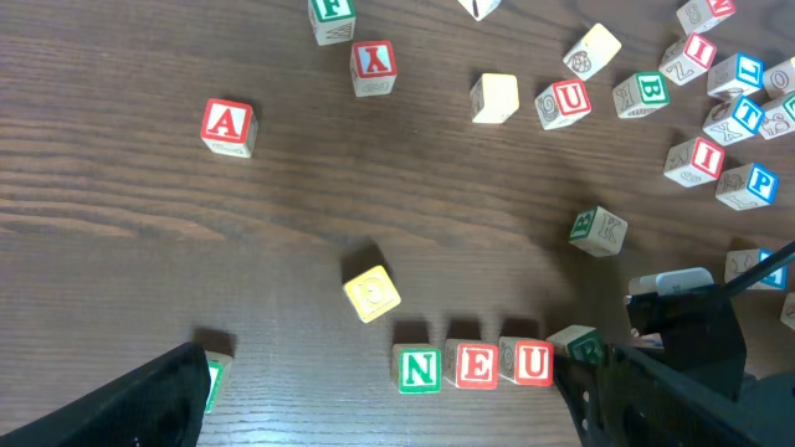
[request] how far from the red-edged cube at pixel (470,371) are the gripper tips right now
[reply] About 0.207 m straight-line.
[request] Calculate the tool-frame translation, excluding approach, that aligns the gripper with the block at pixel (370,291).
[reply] The gripper should go 0.020 m left and 0.092 m down.
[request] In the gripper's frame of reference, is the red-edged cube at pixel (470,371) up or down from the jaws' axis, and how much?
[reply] It's 0.146 m down in the gripper's frame.
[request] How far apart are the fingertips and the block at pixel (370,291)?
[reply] I estimate 0.185 m.
